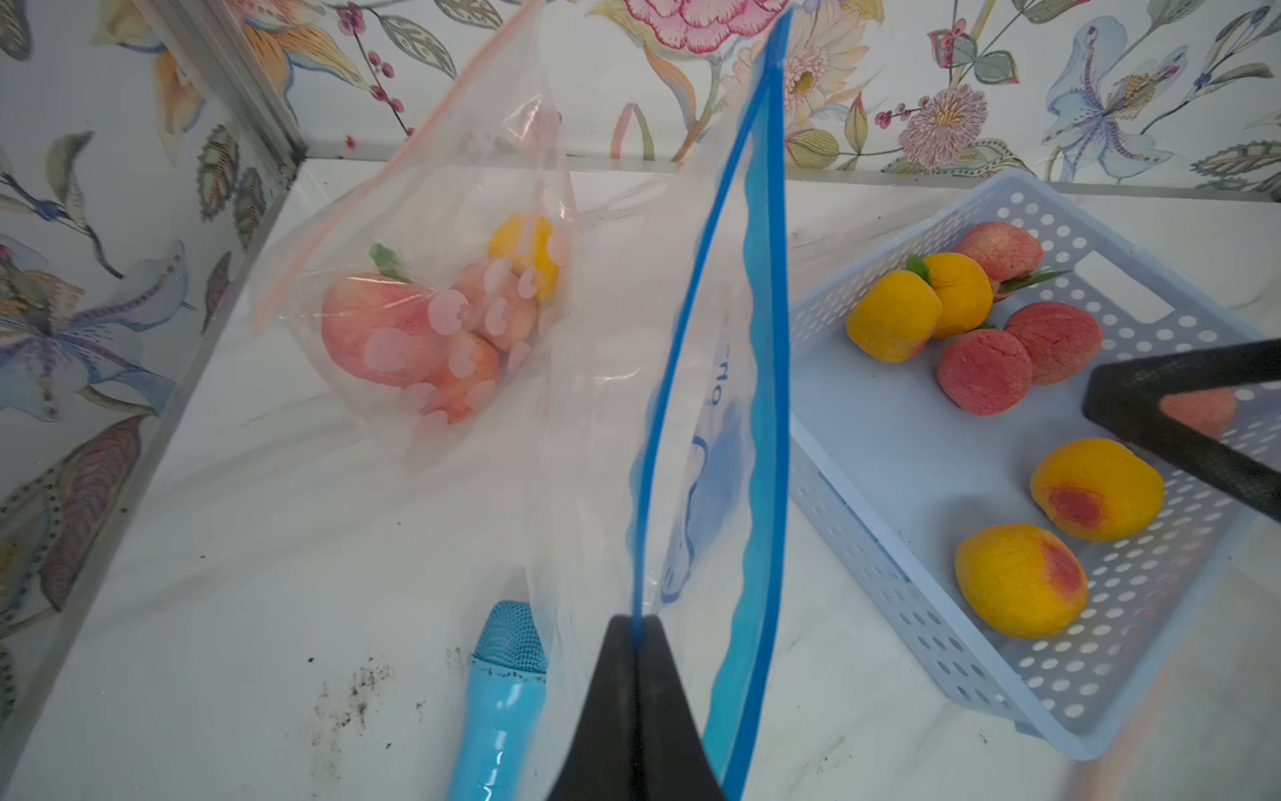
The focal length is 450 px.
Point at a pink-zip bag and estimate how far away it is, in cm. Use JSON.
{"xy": [415, 285], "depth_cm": 24.4}
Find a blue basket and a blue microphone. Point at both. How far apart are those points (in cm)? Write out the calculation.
Blue basket: at (909, 474), depth ≈ 33.7 cm
Blue microphone: at (509, 660), depth ≈ 23.5 cm
Difference in the image plane ≈ 28.2 cm
Depth difference = 33.7 − 23.5 = 10.2 cm
Total distance = √(difference in the image plane² + depth difference²) = √(28.2² + 10.2²) = 30.0 cm
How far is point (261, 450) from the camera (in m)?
0.325
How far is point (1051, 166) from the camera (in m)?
0.541
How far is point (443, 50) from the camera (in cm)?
41.7
